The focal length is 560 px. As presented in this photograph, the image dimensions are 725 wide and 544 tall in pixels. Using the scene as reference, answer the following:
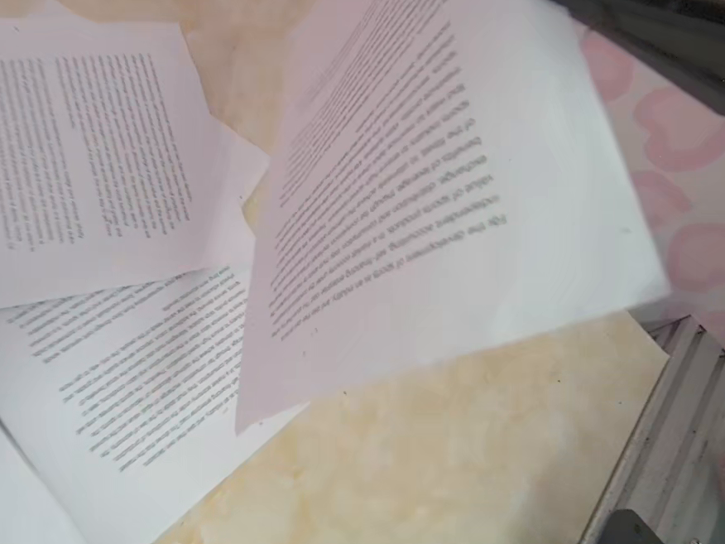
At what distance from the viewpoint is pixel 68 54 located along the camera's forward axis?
38.8cm

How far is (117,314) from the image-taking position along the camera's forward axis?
329 millimetres

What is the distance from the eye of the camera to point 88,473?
28.5cm

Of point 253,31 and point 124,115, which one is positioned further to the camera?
point 253,31

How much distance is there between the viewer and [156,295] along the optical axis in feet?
1.140

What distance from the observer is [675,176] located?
55.3 centimetres

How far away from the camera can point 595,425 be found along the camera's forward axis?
0.493m

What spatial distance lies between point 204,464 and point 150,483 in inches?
1.36

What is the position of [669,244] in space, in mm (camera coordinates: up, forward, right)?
(19, 585, 266)

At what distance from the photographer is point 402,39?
0.758ft

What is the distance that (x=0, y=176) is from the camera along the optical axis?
323 mm

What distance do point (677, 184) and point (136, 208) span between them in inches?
17.98

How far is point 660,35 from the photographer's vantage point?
6.97 inches

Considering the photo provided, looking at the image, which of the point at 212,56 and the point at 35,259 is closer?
the point at 35,259

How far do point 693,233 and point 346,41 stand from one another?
1.392 feet

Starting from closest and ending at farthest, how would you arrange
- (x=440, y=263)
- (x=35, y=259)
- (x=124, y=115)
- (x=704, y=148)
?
(x=440, y=263), (x=35, y=259), (x=124, y=115), (x=704, y=148)

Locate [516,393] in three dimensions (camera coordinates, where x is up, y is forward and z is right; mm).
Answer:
(-91, 466, 113)

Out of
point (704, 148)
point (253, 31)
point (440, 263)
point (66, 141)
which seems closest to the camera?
point (440, 263)

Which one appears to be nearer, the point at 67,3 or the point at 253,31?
the point at 67,3

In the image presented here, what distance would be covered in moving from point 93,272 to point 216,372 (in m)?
0.100

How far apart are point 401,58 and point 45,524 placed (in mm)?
273

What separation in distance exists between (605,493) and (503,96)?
1.237ft

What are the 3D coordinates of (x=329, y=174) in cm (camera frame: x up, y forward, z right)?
(3.8, 24.3, -1.7)
